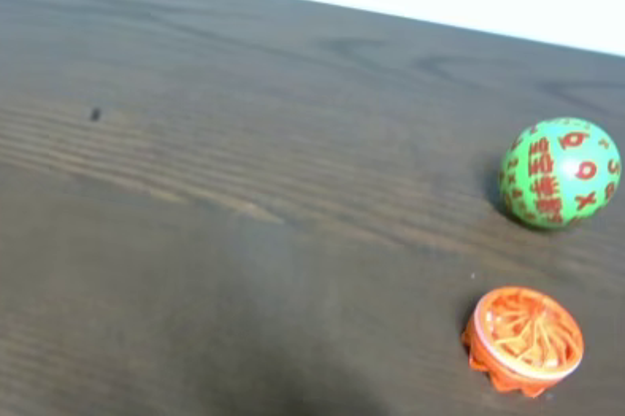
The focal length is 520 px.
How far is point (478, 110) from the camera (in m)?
0.426
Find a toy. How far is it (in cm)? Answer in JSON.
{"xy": [522, 338], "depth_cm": 24.5}
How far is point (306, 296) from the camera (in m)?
0.280
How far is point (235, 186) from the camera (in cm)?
33.5
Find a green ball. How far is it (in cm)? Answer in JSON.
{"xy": [560, 167], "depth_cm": 28.8}
